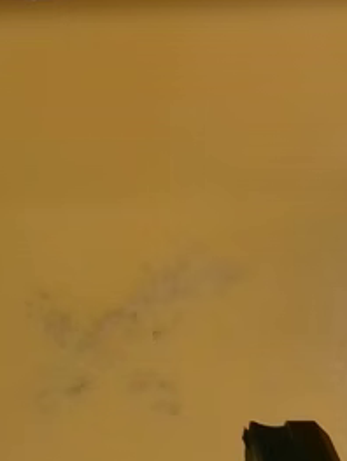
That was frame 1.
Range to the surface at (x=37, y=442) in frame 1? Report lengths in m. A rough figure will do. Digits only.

0.29

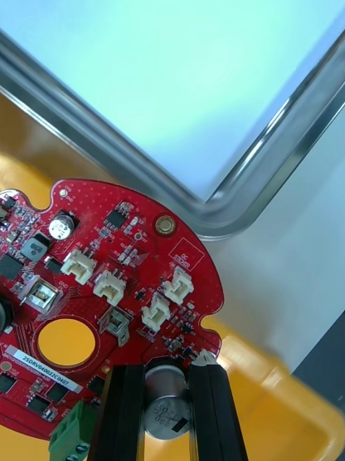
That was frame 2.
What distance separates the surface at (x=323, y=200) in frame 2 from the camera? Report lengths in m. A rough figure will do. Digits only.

0.27

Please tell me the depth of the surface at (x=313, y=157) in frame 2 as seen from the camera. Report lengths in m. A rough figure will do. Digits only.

0.25

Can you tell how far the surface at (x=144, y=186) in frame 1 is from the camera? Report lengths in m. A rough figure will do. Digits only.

0.25

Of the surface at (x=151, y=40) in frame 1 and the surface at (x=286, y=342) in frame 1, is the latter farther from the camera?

yes

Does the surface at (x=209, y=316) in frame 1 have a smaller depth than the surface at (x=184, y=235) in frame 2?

no

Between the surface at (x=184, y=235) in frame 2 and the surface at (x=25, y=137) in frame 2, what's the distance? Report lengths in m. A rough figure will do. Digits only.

0.16

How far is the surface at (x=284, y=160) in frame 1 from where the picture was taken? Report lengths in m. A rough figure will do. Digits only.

0.25

